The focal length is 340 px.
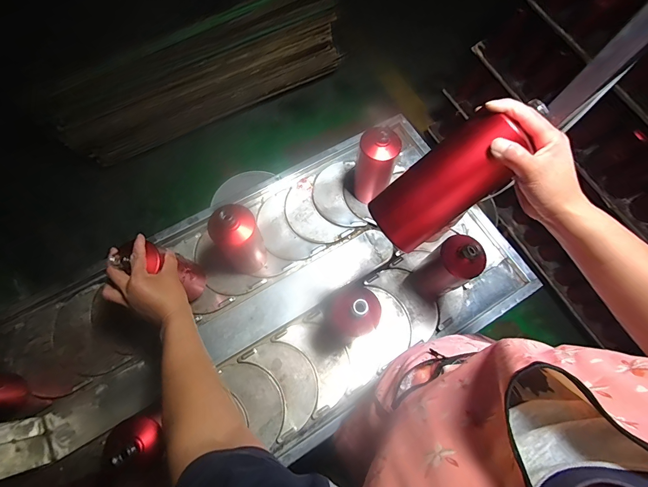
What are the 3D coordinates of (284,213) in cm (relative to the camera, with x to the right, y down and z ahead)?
(-9.5, -7.1, 80.9)

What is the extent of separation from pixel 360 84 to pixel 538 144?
169.8cm

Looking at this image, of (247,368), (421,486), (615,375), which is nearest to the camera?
(421,486)

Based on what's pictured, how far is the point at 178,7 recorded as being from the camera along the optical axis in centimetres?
133.6

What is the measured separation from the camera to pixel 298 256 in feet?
2.55

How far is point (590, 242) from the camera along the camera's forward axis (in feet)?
1.18

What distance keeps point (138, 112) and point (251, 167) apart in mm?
576

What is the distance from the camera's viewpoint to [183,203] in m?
1.73

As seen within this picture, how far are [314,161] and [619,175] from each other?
94.5 centimetres

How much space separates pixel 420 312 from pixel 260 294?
0.35 meters

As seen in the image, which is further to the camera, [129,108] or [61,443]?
[129,108]

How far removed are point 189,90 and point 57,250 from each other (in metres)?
0.88

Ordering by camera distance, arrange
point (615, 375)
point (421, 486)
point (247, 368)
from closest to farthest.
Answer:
point (421, 486), point (615, 375), point (247, 368)

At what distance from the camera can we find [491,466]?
0.21m

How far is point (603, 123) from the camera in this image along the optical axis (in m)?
1.01

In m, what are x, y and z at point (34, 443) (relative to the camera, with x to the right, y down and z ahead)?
(-0.514, 0.355, 0.600)

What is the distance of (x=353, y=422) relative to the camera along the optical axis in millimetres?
577

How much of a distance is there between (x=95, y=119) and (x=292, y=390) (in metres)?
1.40

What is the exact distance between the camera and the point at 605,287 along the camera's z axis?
0.37m

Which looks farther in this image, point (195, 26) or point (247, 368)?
point (195, 26)

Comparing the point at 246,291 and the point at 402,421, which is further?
the point at 246,291

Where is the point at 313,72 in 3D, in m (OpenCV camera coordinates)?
(-0.057, -0.883, 1.751)

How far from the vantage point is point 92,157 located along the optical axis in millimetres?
1441
